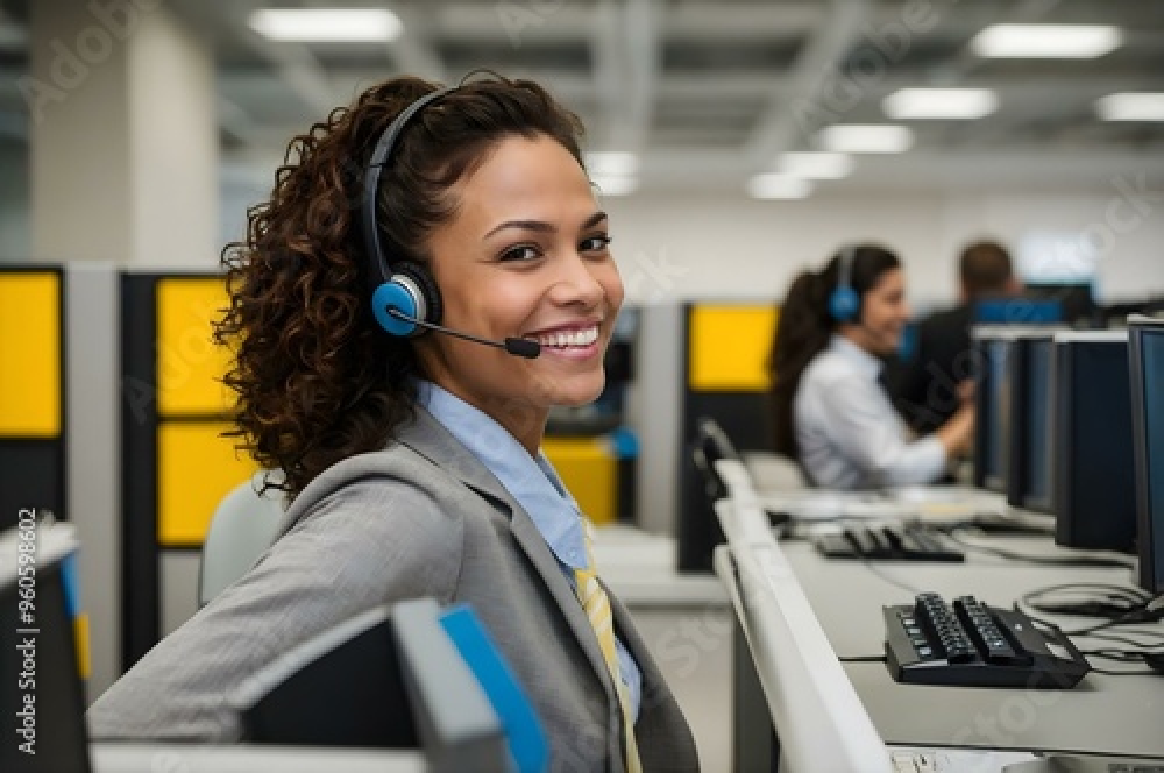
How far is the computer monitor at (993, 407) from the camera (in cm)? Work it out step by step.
Edges: (993, 324), (993, 490)
Real size ≈ 34.1 cm
Apparent size = 490 − 324 = 166 px
Focal length ≈ 1110 px
Distance = focal length × real size / apparent size = 1110 × 34.1 / 166 = 228.0 cm
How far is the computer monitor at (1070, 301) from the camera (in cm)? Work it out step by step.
Edges: (1024, 294), (1093, 293)
Real size ≈ 19.5 cm
Apparent size = √((1093 − 1024)² + (294 − 293)²) = 69 px
Distance = focal length × real size / apparent size = 1110 × 19.5 / 69 = 313.7 cm
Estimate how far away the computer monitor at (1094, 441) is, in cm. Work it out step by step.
Edges: (1089, 331), (1097, 548)
Real size ≈ 29.6 cm
Apparent size = √((1097 − 1089)² + (548 − 331)²) = 217 px
Distance = focal length × real size / apparent size = 1110 × 29.6 / 217 = 151.4 cm
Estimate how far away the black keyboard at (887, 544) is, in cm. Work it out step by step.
Edges: (815, 547), (961, 551)
Real size ≈ 23.4 cm
Apparent size = √((961 − 815)² + (551 − 547)²) = 146 px
Distance = focal length × real size / apparent size = 1110 × 23.4 / 146 = 177.9 cm
